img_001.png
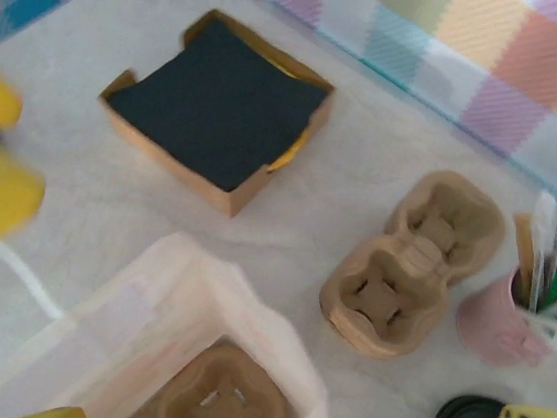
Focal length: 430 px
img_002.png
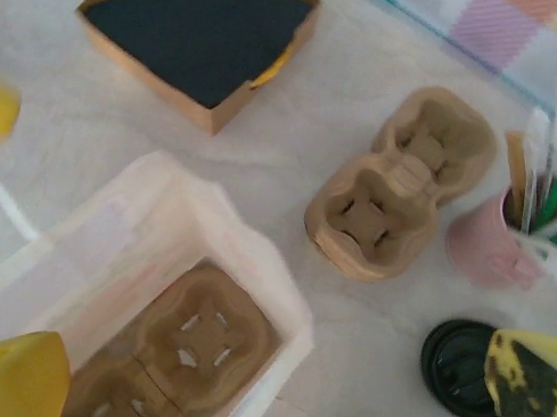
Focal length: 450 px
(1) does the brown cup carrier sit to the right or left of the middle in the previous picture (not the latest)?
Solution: Right
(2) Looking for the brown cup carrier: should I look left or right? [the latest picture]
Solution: Right
